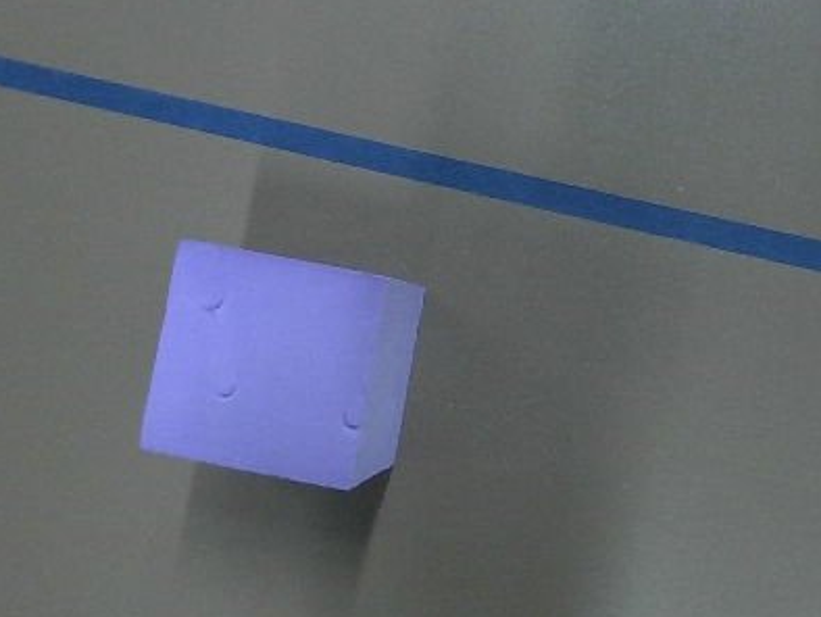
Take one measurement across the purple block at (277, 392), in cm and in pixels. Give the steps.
Real size ≈ 5.9 cm
Endpoints: (262, 472), (303, 261)
Apparent size = √((303 − 262)² + (472 − 261)²) = 215 px
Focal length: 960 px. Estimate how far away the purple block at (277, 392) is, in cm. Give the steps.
Depth = focal length × real size ÷ apparent size = 960 × 5.9 ÷ 215 = 26.3 cm
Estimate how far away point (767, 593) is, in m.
0.313
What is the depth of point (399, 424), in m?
0.317
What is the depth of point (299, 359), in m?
0.266
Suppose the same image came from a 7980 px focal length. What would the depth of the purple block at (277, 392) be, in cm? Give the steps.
Depth = focal length × real size ÷ apparent size = 7980 × 5.9 ÷ 215 = 219.0 cm
